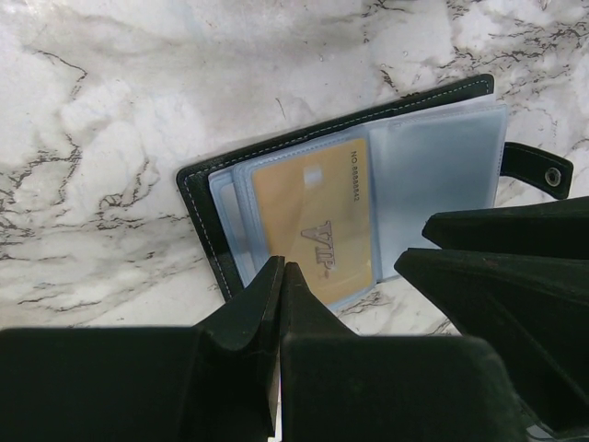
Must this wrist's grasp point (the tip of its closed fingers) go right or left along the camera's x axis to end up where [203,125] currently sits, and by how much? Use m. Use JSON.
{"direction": "left", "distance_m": 0.031}

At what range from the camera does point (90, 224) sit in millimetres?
144

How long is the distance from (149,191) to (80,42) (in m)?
0.056

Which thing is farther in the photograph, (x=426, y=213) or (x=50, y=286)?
(x=426, y=213)

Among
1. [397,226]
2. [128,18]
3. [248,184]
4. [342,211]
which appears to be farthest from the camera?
[397,226]

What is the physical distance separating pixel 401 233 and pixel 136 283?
0.446 ft

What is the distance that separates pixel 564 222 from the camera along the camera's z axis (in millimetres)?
127

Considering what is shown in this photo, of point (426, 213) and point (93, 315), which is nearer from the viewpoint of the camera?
point (93, 315)

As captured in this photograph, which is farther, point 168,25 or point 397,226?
point 397,226

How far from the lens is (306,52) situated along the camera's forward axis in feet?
0.475

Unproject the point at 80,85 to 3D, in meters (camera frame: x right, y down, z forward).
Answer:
(-0.074, -0.048, 0.122)

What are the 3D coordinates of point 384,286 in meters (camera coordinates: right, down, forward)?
(0.054, 0.038, 0.225)

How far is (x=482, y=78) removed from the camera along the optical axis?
0.586 feet

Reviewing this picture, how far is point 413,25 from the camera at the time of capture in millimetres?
156

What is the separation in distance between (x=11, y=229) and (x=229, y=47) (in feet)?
0.351

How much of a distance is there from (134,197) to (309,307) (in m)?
0.093

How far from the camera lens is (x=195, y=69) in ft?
0.436

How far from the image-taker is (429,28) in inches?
6.26

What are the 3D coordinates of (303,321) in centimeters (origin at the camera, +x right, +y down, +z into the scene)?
(0.1, 2.2, 8.4)

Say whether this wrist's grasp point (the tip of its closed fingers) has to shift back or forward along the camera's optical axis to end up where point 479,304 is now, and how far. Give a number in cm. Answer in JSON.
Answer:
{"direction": "back", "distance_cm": 2.1}

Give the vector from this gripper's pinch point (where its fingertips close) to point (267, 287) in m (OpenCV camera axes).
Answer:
(-0.003, 0.000, -0.040)

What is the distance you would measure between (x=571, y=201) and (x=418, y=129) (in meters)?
0.067

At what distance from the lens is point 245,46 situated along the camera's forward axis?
13.6 centimetres

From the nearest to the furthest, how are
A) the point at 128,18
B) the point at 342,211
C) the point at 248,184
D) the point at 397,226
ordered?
the point at 128,18, the point at 248,184, the point at 342,211, the point at 397,226

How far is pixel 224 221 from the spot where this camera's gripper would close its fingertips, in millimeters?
32

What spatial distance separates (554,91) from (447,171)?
0.306ft

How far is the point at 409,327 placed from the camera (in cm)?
25.4
